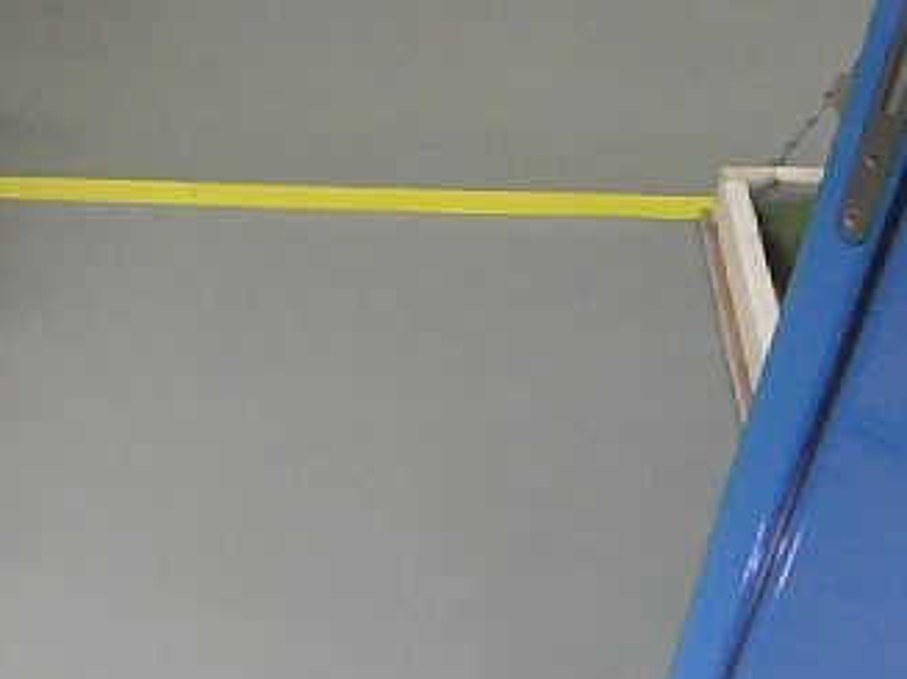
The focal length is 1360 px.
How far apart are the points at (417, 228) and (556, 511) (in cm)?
59.5
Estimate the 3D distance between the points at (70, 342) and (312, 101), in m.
0.655
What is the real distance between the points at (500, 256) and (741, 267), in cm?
34.3
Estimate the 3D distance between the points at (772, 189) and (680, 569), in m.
0.678
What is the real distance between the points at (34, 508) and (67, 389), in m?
0.218
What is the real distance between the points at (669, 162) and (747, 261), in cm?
37.3
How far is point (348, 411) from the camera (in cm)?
181.5
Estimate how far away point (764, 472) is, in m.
0.744
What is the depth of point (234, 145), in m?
2.206
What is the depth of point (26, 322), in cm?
192.0
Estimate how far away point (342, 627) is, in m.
1.572
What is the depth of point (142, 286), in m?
1.960
